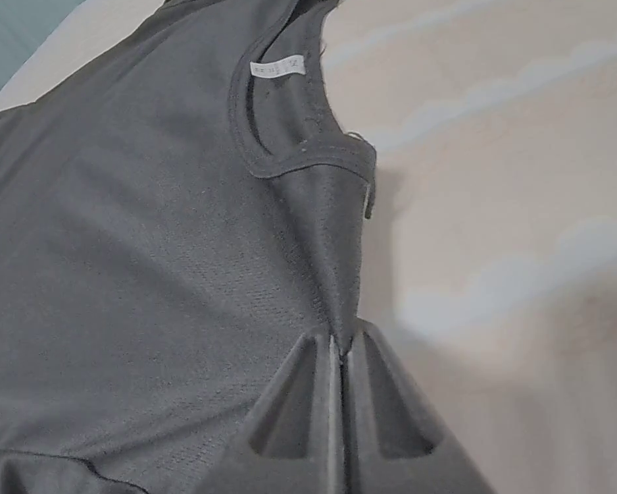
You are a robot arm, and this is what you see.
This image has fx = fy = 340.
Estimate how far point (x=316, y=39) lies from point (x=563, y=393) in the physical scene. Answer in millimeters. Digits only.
206

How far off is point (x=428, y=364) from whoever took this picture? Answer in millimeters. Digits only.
95

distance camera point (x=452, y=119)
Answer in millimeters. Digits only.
122

